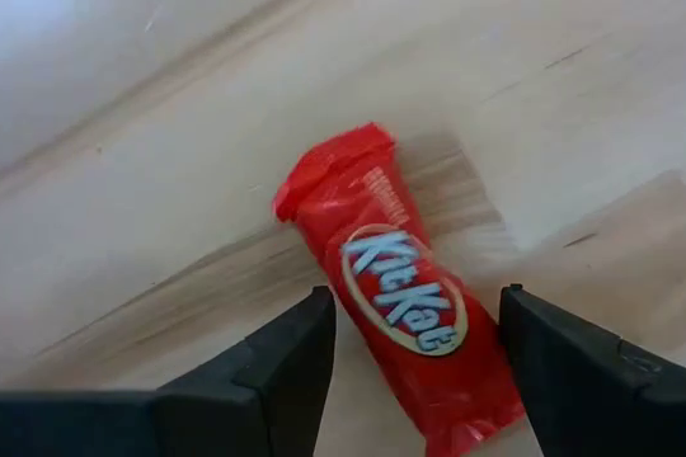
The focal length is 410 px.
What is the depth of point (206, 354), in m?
0.123
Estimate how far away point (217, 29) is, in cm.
12.1
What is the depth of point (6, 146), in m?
0.127
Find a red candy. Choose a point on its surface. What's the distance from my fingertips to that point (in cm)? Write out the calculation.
Where the fingertips would meet: at (420, 304), depth ≈ 11.0 cm
Red candy: at (427, 328), depth ≈ 9.8 cm
Forward = object depth - fingertip depth = 9.8 - 11.0 = -1.2 cm
Right of the fingertips ≈ 0.1 cm
Down from the fingertips ≈ 0.4 cm
Straight-line distance = √(forward² + right² + down²) = √((-1.2)² + 0.1² + 0.4²) = 1.3 cm
